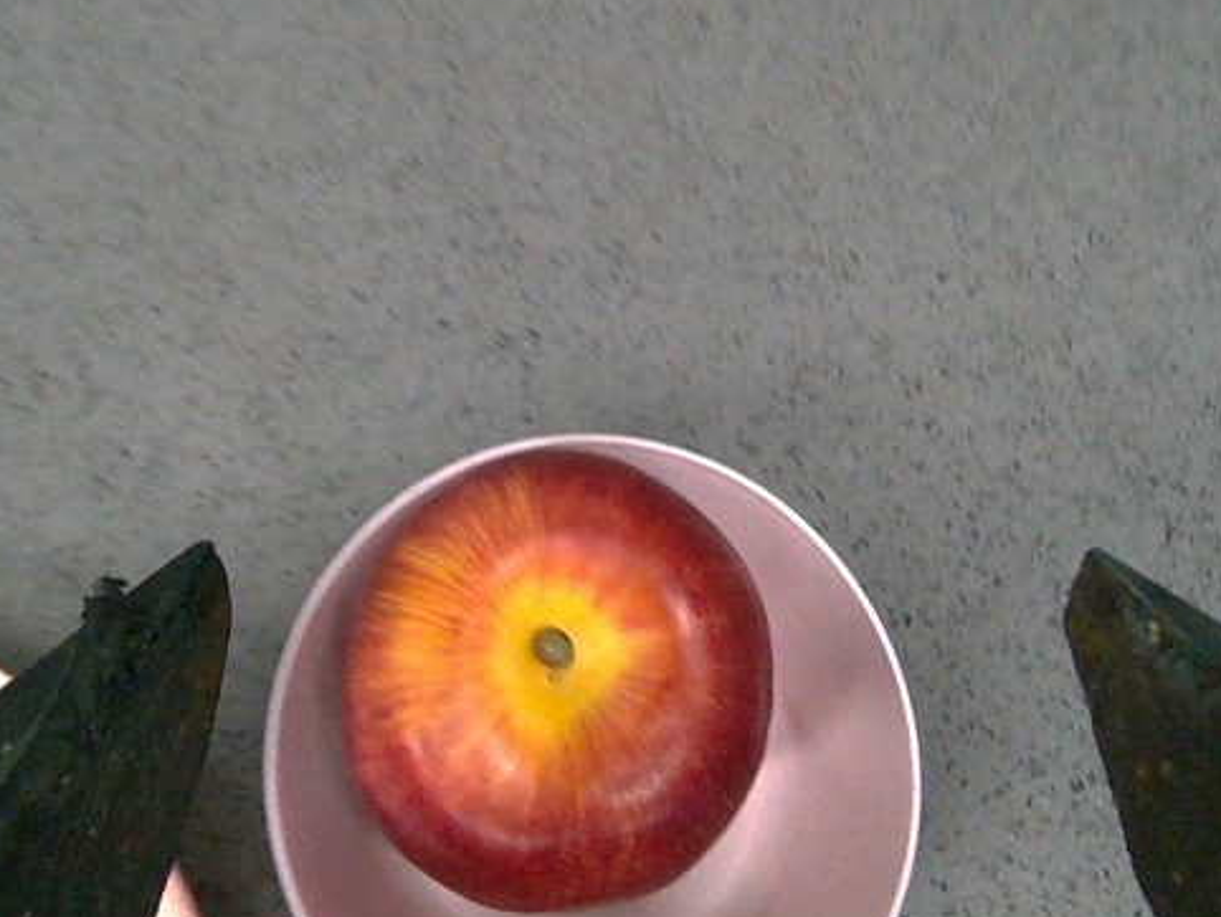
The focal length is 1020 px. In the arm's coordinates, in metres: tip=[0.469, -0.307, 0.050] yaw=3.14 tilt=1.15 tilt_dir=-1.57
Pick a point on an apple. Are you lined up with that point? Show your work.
Apple: pixel (561, 675)
Where the gripper would land if lowered straight down: (604, 771)
Error right in the picture ≈ -0.007 m
Error up in the picture ≈ 0.014 m
Picture right, in the arm's axes = (cos(yaw), sin(yaw)) = (cos(3.14), sin(3.14)) = (-1.000, 0.002)
Picture up, in the arm's axes = (-sin(yaw), cos(yaw)) = (-0.002, -1.000)
Move = error right × picture right + error up × picture up = -0.007 × (-1.000, 0.002) + 0.014 × (-0.002, -1.000) = (0.007, -0.014) m
Target = tip + move = (0.469, -0.307) + (0.007, -0.014) = (0.476, -0.321) m
Length of the move = √(0.007² + (-0.014)²) = 0.016 m
Lined up (within 0.02 m)? 0.016 < 0.02, so yes
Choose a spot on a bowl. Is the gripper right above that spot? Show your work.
Bowl: pixel (849, 781)
Where the gripper would land if lowered straight down: (604, 771)
Error right in the picture ≈ 0.049 m
Error up in the picture ≈ 0.009 m
Picture right, in the arm's axes = (cos(yaw), sin(yaw)) = (cos(3.14), sin(3.14)) = (-1.000, 0.002)
Picture up, in the arm's axes = (-sin(yaw), cos(yaw)) = (-0.002, -1.000)
Move = error right × picture right + error up × picture up = 0.049 × (-1.000, 0.002) + 0.009 × (-0.002, -1.000) = (-0.049, -0.009) m
Target = tip + move = (0.469, -0.307) + (-0.049, -0.009) = (0.420, -0.316) m
Length of the move = √((-0.049)² + (-0.009)²) = 0.050 m
Lined up (within 0.02 m)? 0.050 ≥ 0.02, so no
